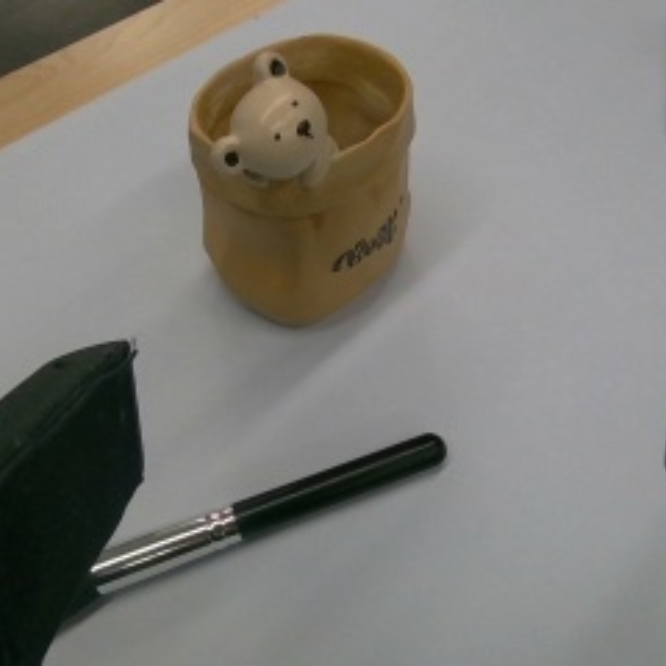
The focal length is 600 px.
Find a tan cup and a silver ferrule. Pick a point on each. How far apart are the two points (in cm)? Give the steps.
Tan cup: pixel (303, 242), depth ≈ 20.4 cm
Silver ferrule: pixel (176, 545), depth ≈ 19.4 cm
Offset across the image ≈ 10.7 cm
Depth offset = 20.4 − 19.4 = 1.0 cm
Total distance = √(offset across the image² + depth offset²) = √(10.7² + 1.0²) = 10.7 cm
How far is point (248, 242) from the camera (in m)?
0.210
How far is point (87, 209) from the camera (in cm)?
28.5
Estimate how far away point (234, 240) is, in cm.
21.5
